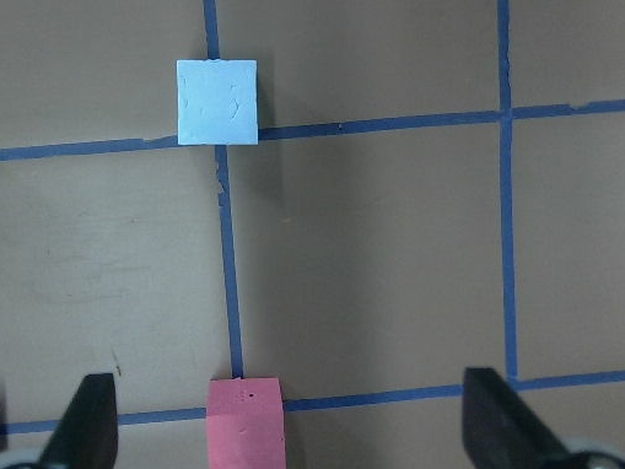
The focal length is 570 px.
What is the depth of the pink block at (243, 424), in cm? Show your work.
Real span ≈ 6.0 cm
Endpoints: (206, 424), (284, 424)
Span in pixels = 284 - 206 = 78 px
Distance = focal length · real span / span in pixels = 570 · 6.0 / 78 = 43.8 cm
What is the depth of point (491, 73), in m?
0.47
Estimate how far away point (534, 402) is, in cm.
50.3
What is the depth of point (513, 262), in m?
0.49
